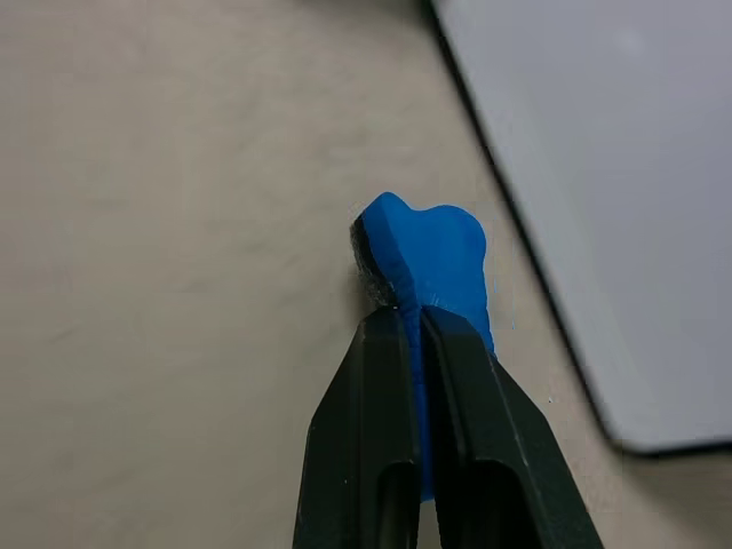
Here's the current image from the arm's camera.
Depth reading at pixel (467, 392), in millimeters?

68 mm

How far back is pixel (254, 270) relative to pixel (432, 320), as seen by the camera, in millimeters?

27 mm

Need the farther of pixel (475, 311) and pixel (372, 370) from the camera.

pixel (475, 311)

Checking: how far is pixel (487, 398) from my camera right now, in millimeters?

67 mm

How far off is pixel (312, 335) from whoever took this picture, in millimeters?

116 mm

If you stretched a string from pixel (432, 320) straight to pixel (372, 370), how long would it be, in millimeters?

22 mm

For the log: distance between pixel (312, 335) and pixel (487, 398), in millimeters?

58 mm

